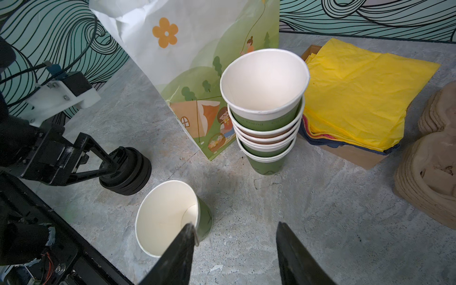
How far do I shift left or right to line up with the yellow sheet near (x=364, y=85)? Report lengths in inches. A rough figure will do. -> 10 inches to the right.
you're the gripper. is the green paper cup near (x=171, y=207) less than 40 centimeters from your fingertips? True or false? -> True.
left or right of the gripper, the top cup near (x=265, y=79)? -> Right.
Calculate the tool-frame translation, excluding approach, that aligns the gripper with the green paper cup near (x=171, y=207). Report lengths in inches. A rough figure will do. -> 4 inches to the left, 5 inches down.
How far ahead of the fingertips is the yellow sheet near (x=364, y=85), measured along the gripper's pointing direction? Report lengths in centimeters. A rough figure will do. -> 28 centimeters.
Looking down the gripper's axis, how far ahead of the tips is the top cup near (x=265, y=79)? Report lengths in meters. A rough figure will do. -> 0.15 meters.
